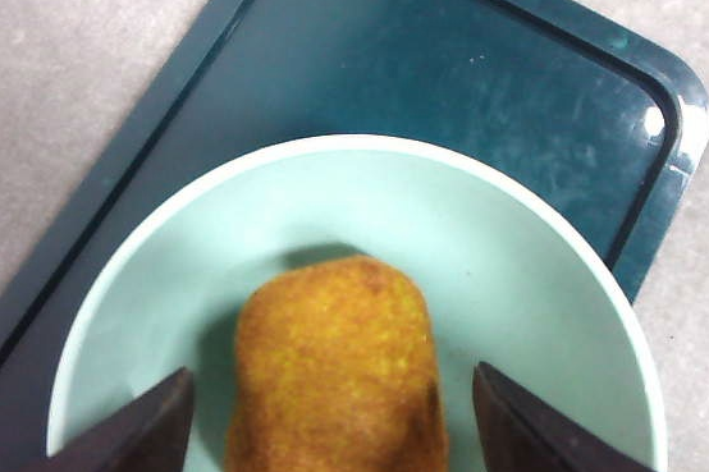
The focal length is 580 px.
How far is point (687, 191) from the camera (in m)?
0.188
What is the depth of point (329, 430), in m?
0.125
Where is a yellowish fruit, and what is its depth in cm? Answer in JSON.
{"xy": [339, 415], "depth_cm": 12.6}
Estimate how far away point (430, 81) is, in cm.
19.2
